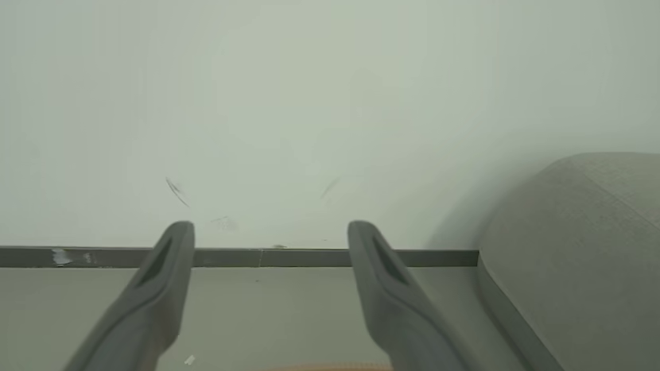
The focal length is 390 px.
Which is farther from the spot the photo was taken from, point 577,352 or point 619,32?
point 619,32

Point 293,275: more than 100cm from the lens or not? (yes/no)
no

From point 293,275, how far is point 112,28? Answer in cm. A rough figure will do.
around 50cm

